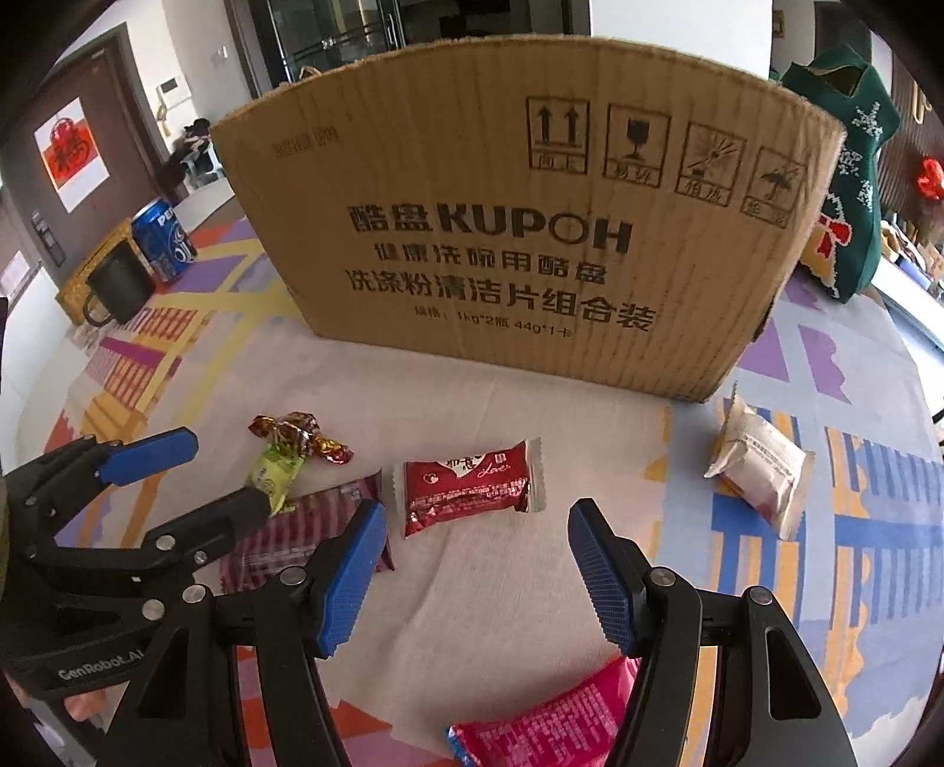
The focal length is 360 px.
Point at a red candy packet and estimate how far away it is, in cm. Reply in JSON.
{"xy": [434, 491], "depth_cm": 13.7}
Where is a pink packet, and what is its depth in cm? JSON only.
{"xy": [584, 709], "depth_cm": 8.9}
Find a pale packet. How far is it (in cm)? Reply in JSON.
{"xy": [765, 467], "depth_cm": 11.6}
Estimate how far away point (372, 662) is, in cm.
11.7
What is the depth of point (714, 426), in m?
0.155
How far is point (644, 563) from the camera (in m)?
0.078
